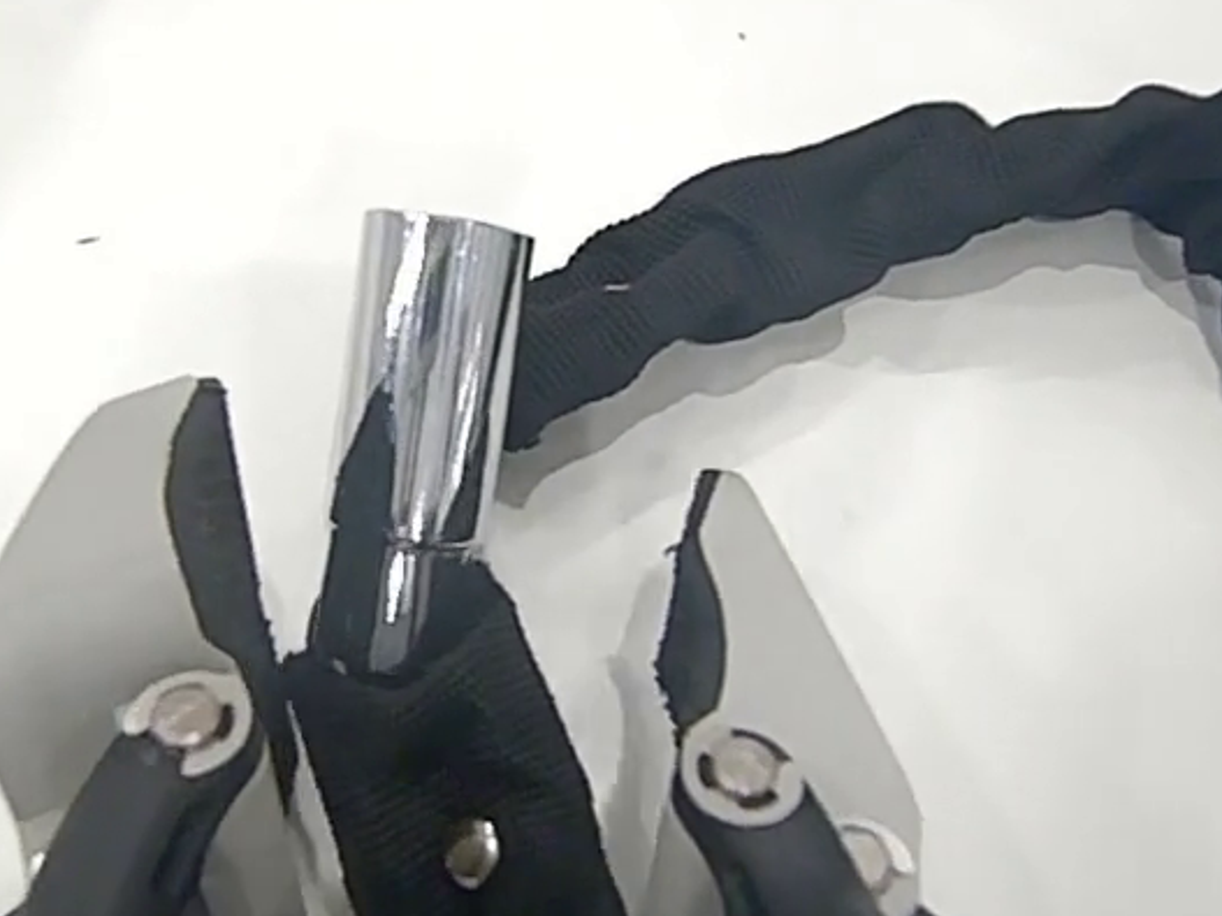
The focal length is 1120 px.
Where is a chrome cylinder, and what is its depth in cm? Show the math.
Pixel: (434, 330)
Edge pixels: (392, 673), (449, 219)
Size in the image = √((449 − 392)² + (673 − 219)²) = 458 px
Real size ≈ 4.8 cm
Depth = focal length × real size / size in the image = 1120 × 4.8 / 458 = 11.7 cm
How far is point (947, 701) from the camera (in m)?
0.140
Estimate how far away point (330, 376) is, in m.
0.163
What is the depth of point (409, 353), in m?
0.119
